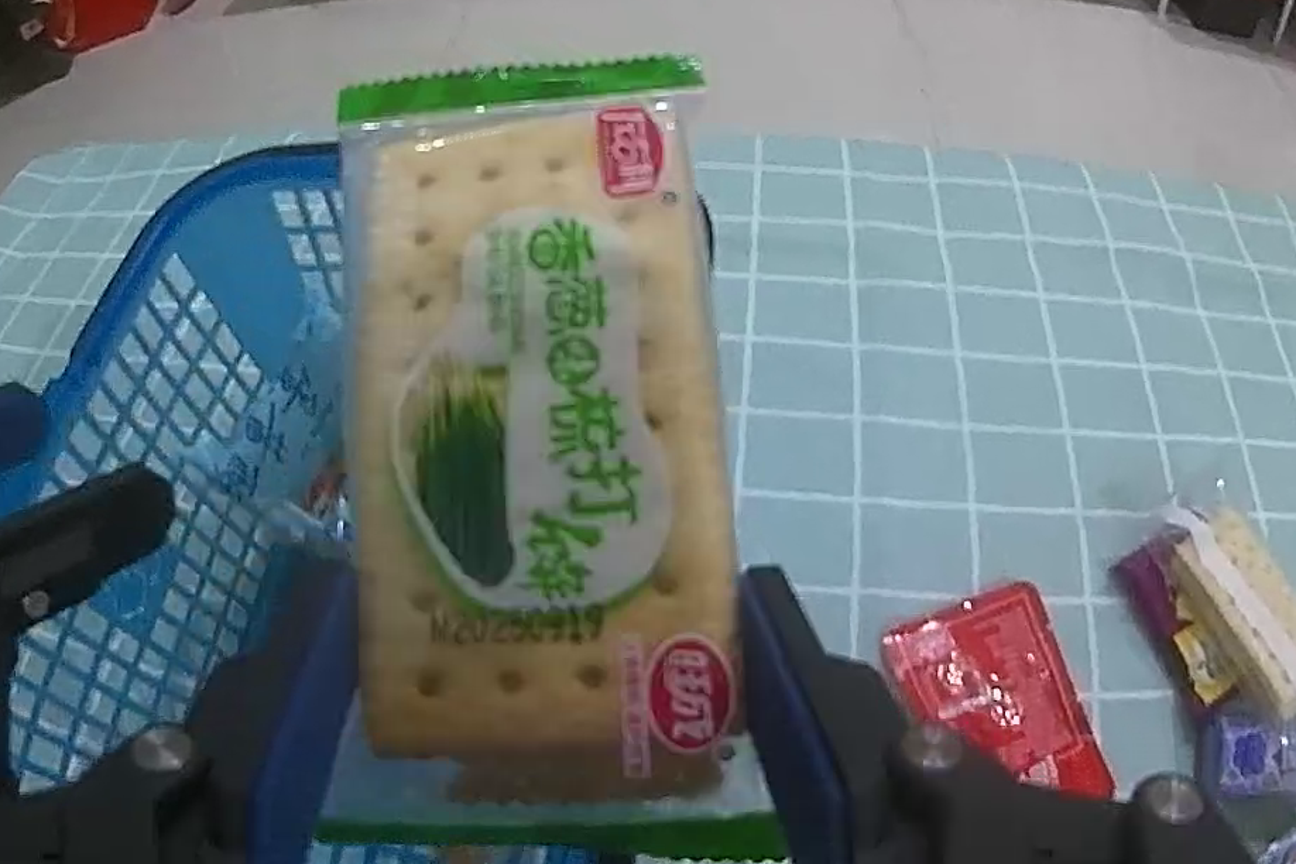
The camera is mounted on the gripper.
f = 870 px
Input: Which direction should the red packet at x=993, y=686 be pushed, away from the camera or toward the camera, so it ends up the same distance from the lens as the green-and-white cracker pack?
Output: toward the camera
Input: In standard image coordinates, where y grows downward, which of the green-and-white cracker pack or the red packet at x=993, y=686 has the larger y value?
Output: the red packet
Input: The red packet at x=993, y=686 should sit in the middle of the final image. Trimming is not allowed, only adding canvas: which side, left or right?
Output: right
Input: Is the horizontal gap from the red packet at x=993, y=686 to the left edge bigger than half the image width?
Output: yes
Input: After rotating the image 180 degrees, would the green-and-white cracker pack be shown higher than the red packet at x=993, y=686?
Output: no
